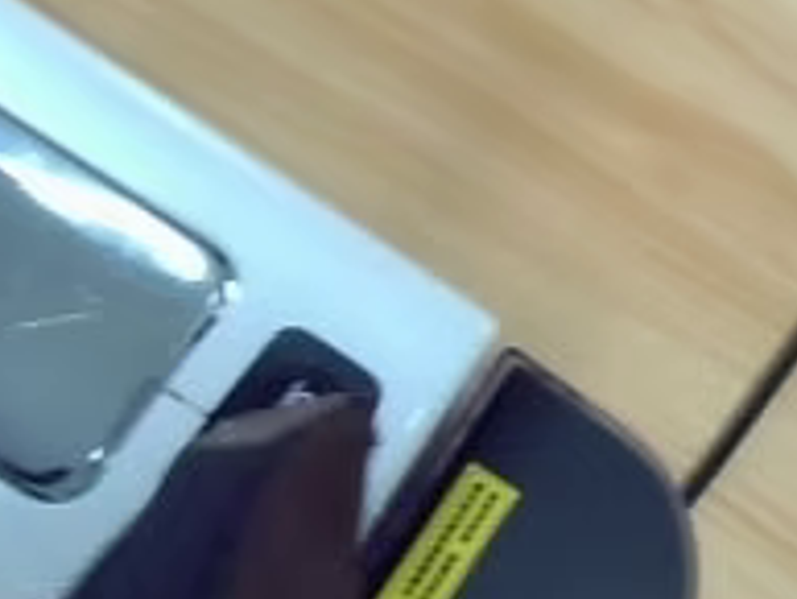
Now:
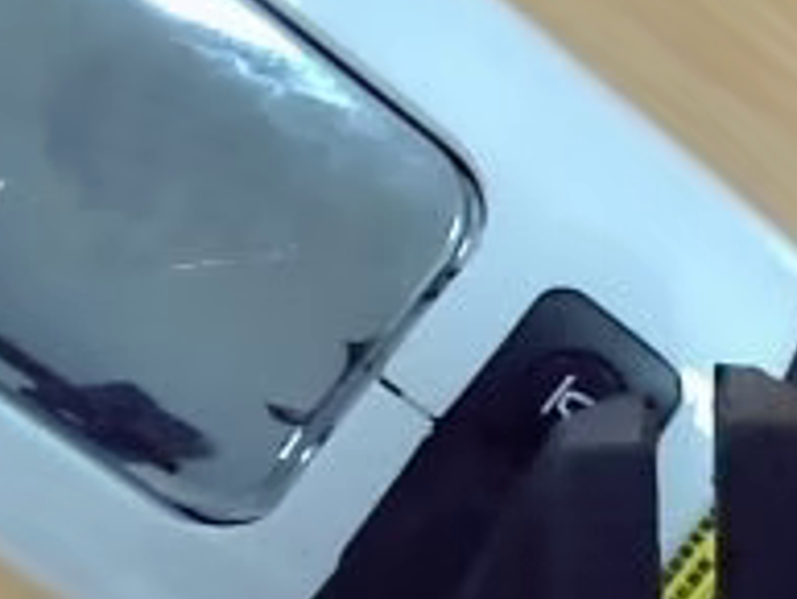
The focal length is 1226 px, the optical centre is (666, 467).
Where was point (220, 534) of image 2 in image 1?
[58, 507]
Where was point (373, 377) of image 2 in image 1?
[162, 390]
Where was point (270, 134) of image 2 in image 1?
[79, 239]
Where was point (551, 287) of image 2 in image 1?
[284, 327]
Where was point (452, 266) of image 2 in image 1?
[213, 317]
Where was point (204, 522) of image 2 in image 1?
[46, 500]
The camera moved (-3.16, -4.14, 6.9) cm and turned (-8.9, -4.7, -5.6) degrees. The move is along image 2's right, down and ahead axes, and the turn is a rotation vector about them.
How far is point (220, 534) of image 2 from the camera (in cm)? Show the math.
Same point in image 1: (58, 507)
Lens distortion: small
Without the rotation = (58, 507) rotated by (8.9, 4.7, 5.6) degrees = (181, 265)
Shift in y = 265 - 534 = -269 px
Pixels from centre = 265 - 467 = -202 px
Depth = (focal length * move down - pixels from centre * move ahead) / shift = (1226 * (-4.14) - (-202) * 6.9) / (-269) = (-5075.64 - (-1393.8)) / (-269) = -3681.84 / (-269) = 13.7 cm
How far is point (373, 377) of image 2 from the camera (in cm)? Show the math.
Same point in image 1: (162, 390)
Lens distortion: small
Without the rotation = (162, 390) rotated by (8.9, 4.7, 5.6) degrees = (284, 156)
Shift in y = 156 - 377 = -221 px
Pixels from centre = 156 - 467 = -311 px
Depth = (focal length * move down - pixels from centre * move ahead) / shift = (1226 * (-4.14) - (-311) * 6.9) / (-221) = (-5075.64 - (-2145.9)) / (-221) = -2929.74 / (-221) = 13.3 cm
